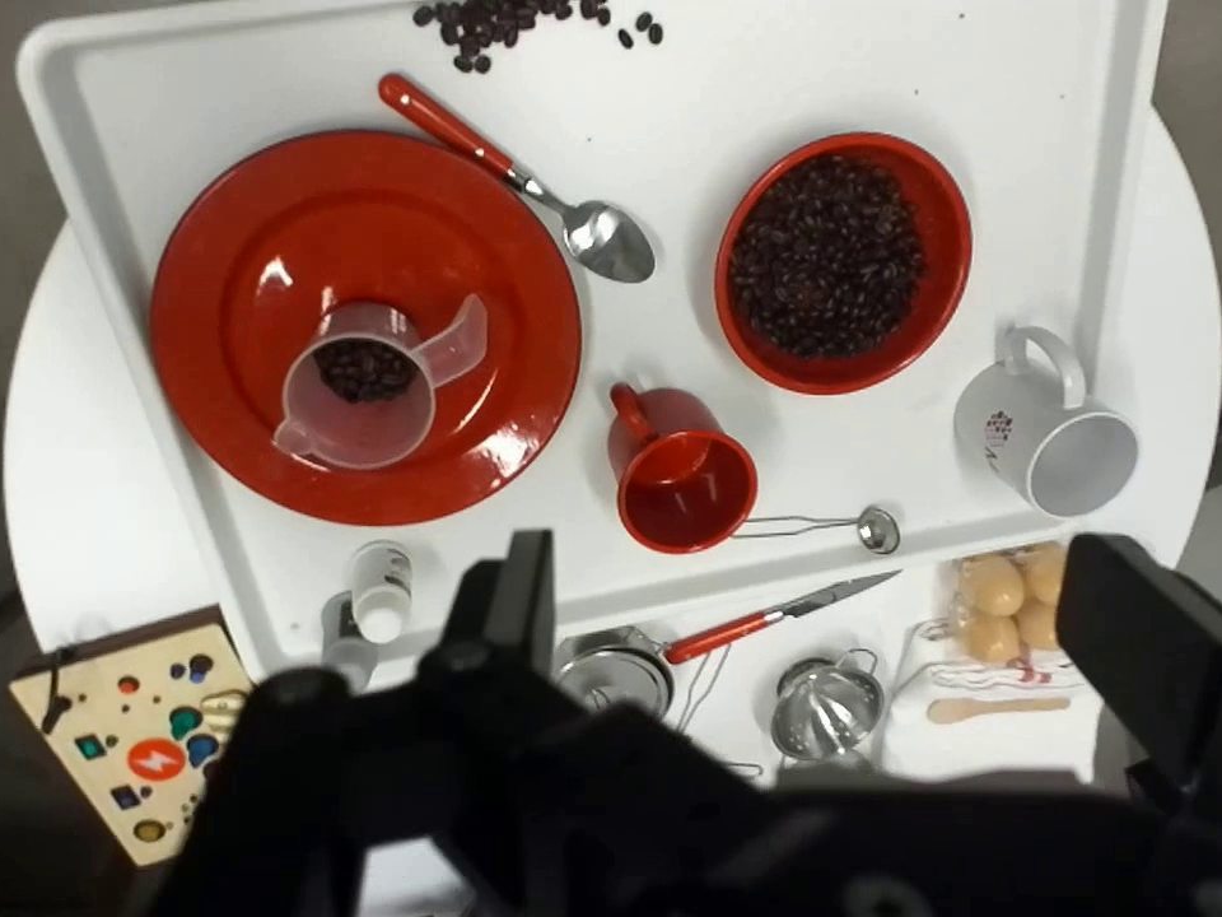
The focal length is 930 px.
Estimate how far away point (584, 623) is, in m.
0.701
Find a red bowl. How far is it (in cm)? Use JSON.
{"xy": [938, 269], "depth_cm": 59.9}
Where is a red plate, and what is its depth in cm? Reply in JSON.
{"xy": [232, 343], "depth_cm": 57.7}
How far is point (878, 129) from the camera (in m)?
0.595
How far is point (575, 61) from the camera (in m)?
0.550
